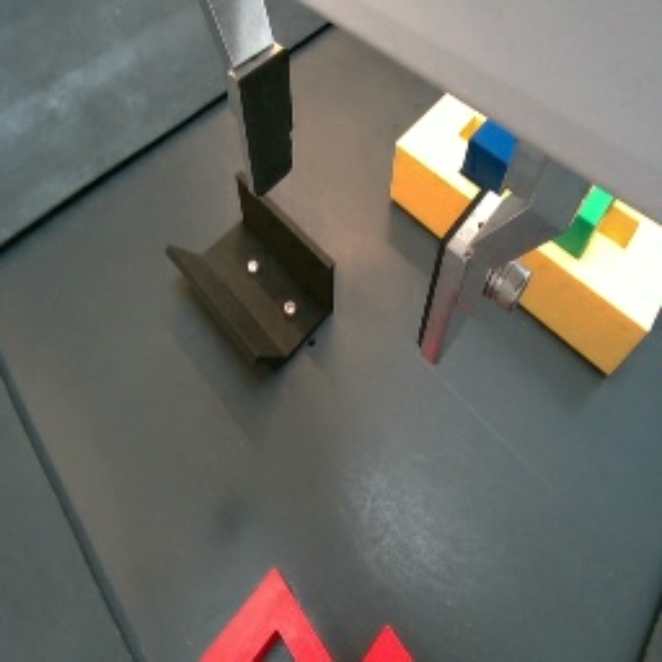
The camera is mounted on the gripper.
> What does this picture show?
A gripper is held over a dark grey surface with a black bracket, a yellow block holding blue and green pieces, and part of a red zigzag shape.
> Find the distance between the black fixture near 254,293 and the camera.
36.1 cm
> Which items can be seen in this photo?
Gripper fingers, black bracket, yellow block with coloured pieces, red zigzag piece
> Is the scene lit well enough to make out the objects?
Yes, the lighting is bright enough to see the objects clearly.
